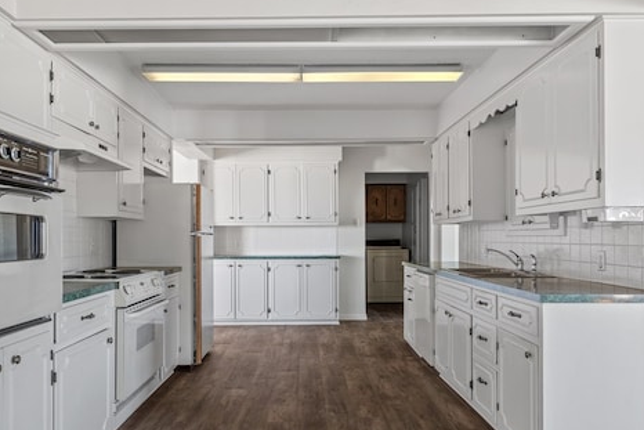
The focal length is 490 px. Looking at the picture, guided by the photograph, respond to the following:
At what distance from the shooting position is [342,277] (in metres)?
6.93

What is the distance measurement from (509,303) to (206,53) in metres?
2.63

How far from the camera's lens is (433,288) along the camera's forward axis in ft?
13.7

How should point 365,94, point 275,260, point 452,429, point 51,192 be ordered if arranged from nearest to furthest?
point 51,192
point 452,429
point 365,94
point 275,260

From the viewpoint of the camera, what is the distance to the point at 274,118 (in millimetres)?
4940

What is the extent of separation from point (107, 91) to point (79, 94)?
423 mm

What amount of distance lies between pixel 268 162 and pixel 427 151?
2.26 m

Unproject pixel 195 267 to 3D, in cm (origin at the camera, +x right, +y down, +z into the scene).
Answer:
(-115, 48, 443)

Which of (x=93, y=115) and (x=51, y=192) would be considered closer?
(x=51, y=192)

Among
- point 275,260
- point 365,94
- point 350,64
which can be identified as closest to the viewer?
point 350,64

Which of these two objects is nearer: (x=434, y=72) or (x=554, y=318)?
(x=554, y=318)

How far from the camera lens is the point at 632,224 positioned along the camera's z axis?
271 cm

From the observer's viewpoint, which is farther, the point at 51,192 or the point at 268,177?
the point at 268,177

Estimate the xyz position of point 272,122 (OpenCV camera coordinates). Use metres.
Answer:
(-0.49, -0.92, 4.94)

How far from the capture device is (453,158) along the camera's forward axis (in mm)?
4562

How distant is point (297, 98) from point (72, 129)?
221 cm

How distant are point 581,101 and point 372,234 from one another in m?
6.62

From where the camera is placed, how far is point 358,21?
241 centimetres

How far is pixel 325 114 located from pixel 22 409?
375 cm

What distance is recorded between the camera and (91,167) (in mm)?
3481

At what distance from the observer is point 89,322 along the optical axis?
2.56 metres

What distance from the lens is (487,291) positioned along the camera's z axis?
299 centimetres

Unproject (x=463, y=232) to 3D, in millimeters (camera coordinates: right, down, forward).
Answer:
(1486, 192, 5266)
